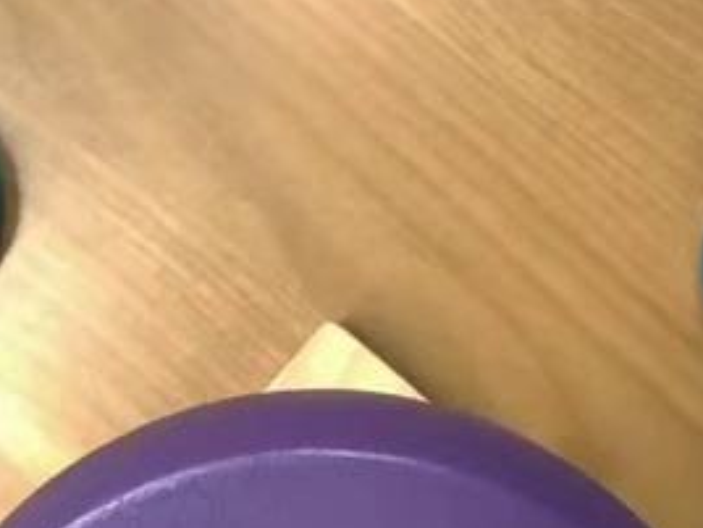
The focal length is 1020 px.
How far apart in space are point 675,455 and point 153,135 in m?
0.17

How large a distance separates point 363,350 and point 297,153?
2.41 inches

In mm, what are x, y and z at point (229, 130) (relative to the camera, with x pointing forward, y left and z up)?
(292, 34, 37)

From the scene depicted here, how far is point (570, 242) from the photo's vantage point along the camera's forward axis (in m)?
0.29

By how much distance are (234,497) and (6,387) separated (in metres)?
0.23

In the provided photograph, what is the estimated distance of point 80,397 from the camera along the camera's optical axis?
0.932 ft

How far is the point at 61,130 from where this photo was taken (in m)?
0.29

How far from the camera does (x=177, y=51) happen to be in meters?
0.29

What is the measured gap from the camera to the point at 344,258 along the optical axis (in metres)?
0.29

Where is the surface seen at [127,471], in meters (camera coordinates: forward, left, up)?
(0.078, 0.018, -0.016)

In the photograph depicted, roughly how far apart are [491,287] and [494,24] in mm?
73

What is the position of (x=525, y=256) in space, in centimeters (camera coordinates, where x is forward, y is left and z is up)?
(28.9, -4.8, 0.1)

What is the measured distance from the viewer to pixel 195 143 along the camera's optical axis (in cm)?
29.1

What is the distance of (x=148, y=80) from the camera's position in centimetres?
29.3

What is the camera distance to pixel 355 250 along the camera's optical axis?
11.38 inches

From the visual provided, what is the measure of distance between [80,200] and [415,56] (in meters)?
0.10

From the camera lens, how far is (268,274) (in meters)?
0.29

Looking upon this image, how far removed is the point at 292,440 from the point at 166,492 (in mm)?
10
